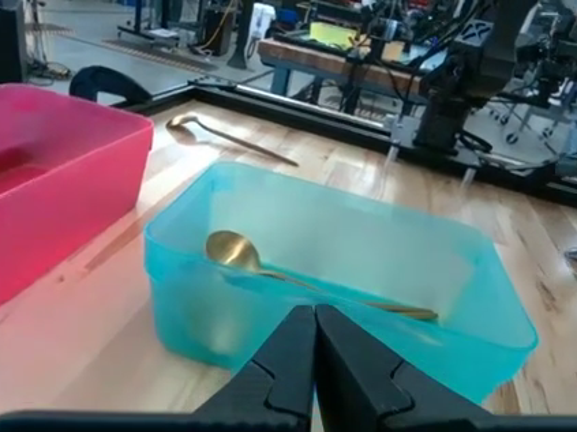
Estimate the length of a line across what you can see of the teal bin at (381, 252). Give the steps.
Real size ≈ 17.7 cm
Edge pixels: (146, 243), (535, 343)
Apparent size = √((535 - 146)² + (343 - 243)²) = 402 px
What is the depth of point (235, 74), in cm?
477.2
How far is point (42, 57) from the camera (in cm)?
365.0
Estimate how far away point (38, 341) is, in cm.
22.3
